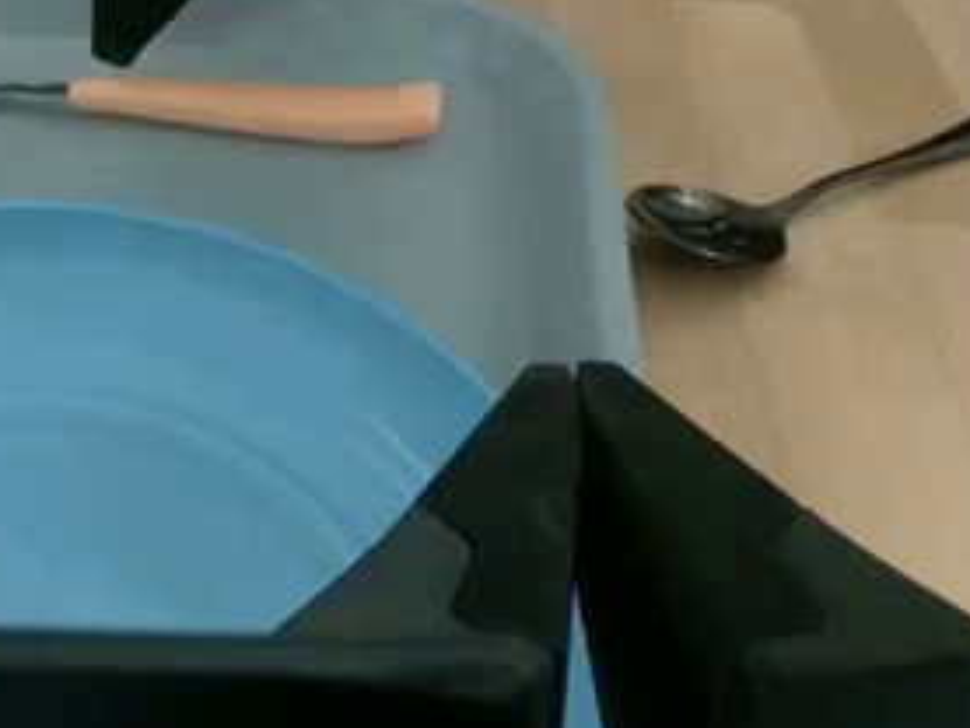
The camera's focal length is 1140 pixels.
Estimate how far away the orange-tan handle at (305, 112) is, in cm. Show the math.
Real size ≈ 11.1 cm
Edges: (74, 107), (439, 116)
Size in the image = sqrt((439 - 74)^2 + (116 - 107)^2) = 365 px
Depth = focal length * real size / size in the image = 1140 * 11.1 / 365 = 34.7 cm
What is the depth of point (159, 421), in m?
0.247
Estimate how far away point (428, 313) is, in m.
0.286
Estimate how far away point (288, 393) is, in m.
0.248
